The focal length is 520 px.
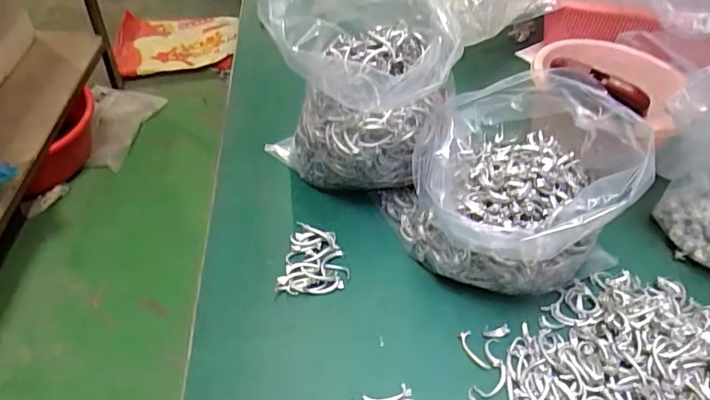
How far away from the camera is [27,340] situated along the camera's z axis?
42.71 inches

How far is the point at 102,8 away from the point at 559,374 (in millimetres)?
2057

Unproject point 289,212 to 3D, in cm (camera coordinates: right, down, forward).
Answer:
(-5.5, 1.0, 43.5)

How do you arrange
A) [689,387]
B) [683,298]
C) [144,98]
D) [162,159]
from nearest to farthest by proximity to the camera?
[689,387] → [683,298] → [162,159] → [144,98]

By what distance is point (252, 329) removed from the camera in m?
0.36

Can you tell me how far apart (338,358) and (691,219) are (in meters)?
0.33

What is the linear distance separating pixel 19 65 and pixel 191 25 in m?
0.57

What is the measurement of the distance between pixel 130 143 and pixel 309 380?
4.647 ft

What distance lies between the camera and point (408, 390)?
0.34 metres

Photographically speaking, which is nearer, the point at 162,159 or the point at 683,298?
the point at 683,298

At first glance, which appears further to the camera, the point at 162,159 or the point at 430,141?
the point at 162,159

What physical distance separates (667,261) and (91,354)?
110.8 cm

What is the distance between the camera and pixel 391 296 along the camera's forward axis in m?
0.39

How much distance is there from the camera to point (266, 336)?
14.19 inches

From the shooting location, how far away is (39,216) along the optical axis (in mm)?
1287

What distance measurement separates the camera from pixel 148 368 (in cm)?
113.4

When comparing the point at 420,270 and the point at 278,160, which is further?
the point at 278,160

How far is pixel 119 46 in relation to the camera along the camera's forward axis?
183.3 centimetres

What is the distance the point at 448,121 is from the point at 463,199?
0.07 metres

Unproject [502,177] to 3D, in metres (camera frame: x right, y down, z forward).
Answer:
(0.101, -0.016, 0.354)

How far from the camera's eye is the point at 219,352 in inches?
13.71

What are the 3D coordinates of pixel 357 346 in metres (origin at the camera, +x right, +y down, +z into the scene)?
(0.002, 0.101, 0.356)

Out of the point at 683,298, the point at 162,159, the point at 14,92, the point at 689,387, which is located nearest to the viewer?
the point at 689,387
